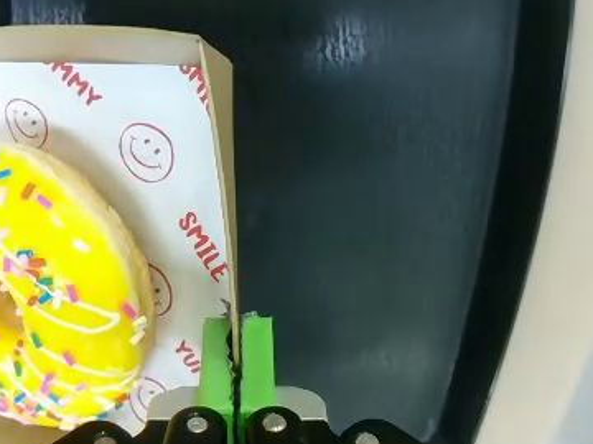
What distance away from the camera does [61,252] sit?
0.460ft

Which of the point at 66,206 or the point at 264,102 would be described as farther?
the point at 264,102

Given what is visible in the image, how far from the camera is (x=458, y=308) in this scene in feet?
1.109

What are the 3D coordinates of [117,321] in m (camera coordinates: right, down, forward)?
(-0.045, 0.026, 0.147)

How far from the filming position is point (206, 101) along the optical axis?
0.449ft

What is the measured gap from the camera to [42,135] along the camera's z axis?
0.146 metres

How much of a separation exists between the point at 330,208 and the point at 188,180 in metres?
0.166

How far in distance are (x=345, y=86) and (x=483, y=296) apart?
144mm

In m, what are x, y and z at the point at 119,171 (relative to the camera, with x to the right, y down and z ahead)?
(-0.045, -0.013, 0.147)

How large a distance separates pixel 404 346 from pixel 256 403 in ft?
0.816

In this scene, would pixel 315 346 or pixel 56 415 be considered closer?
pixel 56 415

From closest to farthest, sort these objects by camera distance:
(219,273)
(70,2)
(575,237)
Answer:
(219,273)
(70,2)
(575,237)

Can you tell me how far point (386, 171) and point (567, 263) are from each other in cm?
13.4

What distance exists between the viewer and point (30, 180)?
5.42 inches

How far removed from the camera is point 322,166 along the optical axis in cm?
29.7

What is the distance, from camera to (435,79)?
0.281 metres

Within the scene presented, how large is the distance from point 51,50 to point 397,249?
0.223 meters

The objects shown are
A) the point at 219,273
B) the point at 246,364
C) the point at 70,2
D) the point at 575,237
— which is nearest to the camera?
the point at 246,364

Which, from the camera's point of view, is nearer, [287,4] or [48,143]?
[48,143]

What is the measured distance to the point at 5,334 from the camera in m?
0.157

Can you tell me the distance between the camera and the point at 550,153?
27.3 cm

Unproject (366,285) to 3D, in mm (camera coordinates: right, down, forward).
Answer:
(39, 35, 327)

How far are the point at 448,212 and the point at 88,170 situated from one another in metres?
0.212
